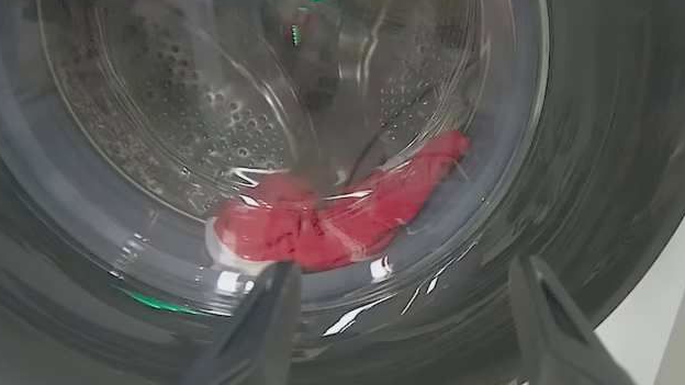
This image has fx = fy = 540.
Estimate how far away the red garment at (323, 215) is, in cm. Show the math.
Physical span ~ 16.2 cm
Opposite edges: (218, 241), (431, 190)
Apparent span = sqrt((431 - 218)**2 + (241 - 190)**2) = 219 px
Depth = focal length * physical span / apparent span = 540 * 16.2 / 219 = 39.9 cm
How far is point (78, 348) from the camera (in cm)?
32.2
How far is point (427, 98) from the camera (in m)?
0.384
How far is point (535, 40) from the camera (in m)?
0.314
